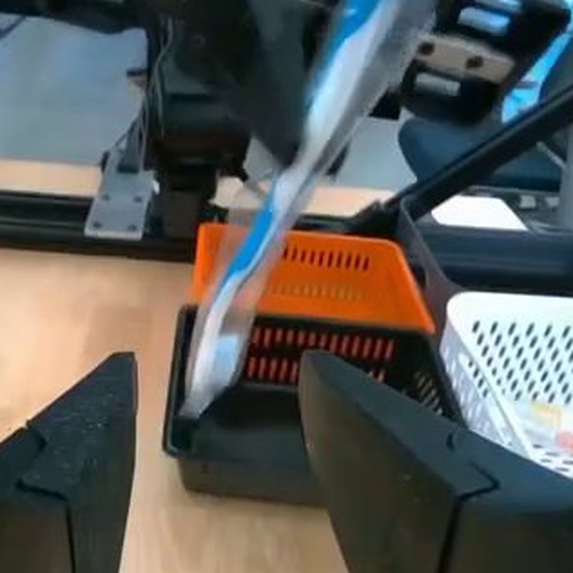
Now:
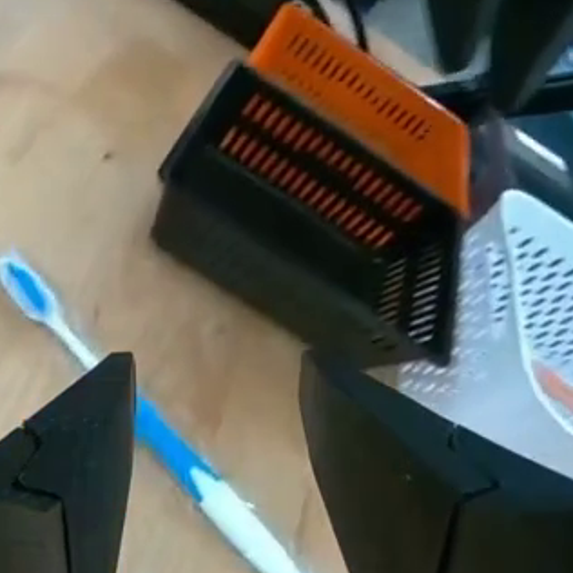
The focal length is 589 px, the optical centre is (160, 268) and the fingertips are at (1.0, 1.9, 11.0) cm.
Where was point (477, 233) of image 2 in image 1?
[447, 346]
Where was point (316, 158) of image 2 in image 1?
[287, 345]
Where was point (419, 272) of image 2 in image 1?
[423, 398]
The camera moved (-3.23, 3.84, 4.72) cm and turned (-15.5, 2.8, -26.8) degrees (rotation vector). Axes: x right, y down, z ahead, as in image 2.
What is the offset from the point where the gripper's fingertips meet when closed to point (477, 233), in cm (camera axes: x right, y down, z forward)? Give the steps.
Match in image 1: (447, 346)
Lens distortion: small
Without the rotation = (447, 346) rotated by (15.5, -2.8, 26.8) degrees = (379, 301)
Disparity in x = 379 - 477 = -98 px
Pixels from centre = 379 - 160 = 219 px
Depth = (focal length * move right - pixels from centre * move ahead) / disparity = (589 * (-3.23) - 219 * 4.72) / (-98) = (-1902.47 - 1033.68) / (-98) = -2936.15 / (-98) = 30.0 cm
Right of the camera = (x - centre x) * depth / focal length = (477 - 160) * 30.0 / 589 = 16.1 cm
Down from the camera = (y - centre y) * depth / focal length = (233 - 268) * 30.0 / 589 = -1.8 cm
From the fingertips = (right, down, depth) - fingertips = (16.1, -1.8, 30.0) - (1.0, 1.9, 11.0) = (15.1, -3.7, 19.0) cm
Between the fingers? no
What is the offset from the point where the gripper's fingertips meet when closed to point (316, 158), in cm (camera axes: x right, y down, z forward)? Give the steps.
Match in image 1: (287, 345)
Lens distortion: small
Without the rotation = (287, 345) rotated by (15.5, -2.8, 26.8) degrees = (246, 232)
Disparity in y = 232 - 158 = 74 px
Pixels from centre = 232 - 268 = -36 px
Depth = (focal length * move down - pixels from centre * move ahead) / disparity = (589 * 3.84 - (-36) * 4.72) / 74 = (2261.76 - (-169.92)) / 74 = 2431.68 / 74 = 32.9 cm
Right of the camera = (x - centre x) * depth / focal length = (316 - 160) * 32.9 / 589 = 8.7 cm
Down from the camera = (y - centre y) * depth / focal length = (158 - 268) * 32.9 / 589 = -6.1 cm
From the fingertips = (right, down, depth) - fingertips = (8.7, -6.1, 32.9) - (1.0, 1.9, 11.0) = (7.7, -8.0, 21.9) cm
Between the fingers? no
